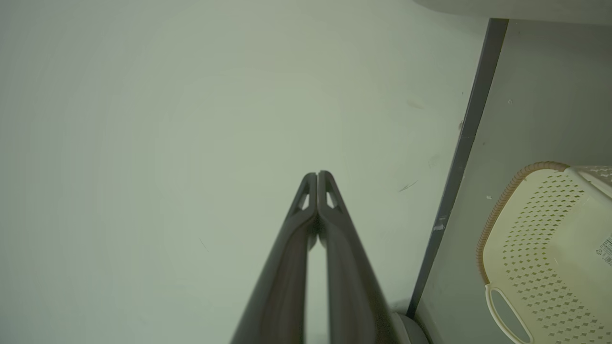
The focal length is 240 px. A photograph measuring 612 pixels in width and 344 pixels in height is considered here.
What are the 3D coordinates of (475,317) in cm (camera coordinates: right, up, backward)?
(51.9, -44.3, -70.7)

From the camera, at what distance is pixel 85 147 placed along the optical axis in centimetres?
50.8

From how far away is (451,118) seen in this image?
1.917 ft

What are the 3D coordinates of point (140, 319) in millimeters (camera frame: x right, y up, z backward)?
(-661, -591, -935)

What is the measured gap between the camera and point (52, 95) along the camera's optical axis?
439 millimetres

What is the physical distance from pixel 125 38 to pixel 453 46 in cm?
63.0

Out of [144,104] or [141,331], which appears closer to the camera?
[144,104]

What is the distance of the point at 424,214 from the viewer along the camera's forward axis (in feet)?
2.558

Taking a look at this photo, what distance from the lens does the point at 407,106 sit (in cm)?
55.3

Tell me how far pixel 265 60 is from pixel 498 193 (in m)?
0.615

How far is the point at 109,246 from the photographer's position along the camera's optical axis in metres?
0.681

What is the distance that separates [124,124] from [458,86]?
0.737 metres

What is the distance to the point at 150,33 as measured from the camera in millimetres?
410

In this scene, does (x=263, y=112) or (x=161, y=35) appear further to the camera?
(x=263, y=112)

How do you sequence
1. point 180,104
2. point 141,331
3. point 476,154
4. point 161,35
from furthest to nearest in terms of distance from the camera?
point 141,331 → point 476,154 → point 180,104 → point 161,35

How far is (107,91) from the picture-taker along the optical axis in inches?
17.83

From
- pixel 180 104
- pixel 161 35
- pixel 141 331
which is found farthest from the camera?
pixel 141 331

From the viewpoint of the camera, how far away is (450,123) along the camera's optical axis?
0.591 m

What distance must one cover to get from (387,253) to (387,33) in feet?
2.395

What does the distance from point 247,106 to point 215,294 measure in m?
0.742

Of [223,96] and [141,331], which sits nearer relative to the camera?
[223,96]

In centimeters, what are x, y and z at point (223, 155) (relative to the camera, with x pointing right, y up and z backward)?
(-19.7, 3.9, -57.3)

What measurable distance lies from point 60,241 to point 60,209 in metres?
0.132
